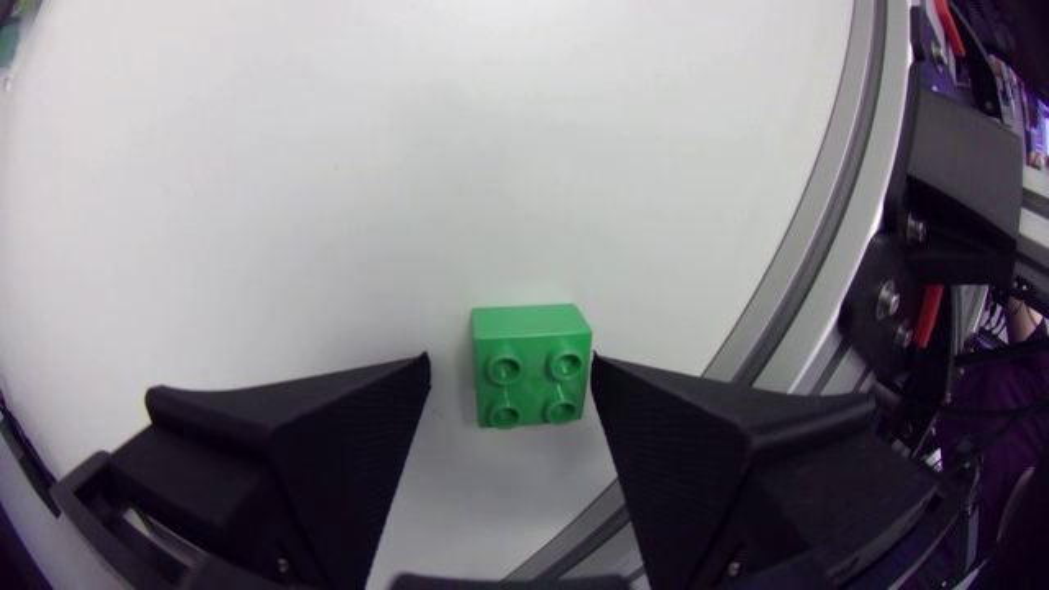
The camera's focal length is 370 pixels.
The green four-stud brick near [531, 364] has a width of 3.0 cm.
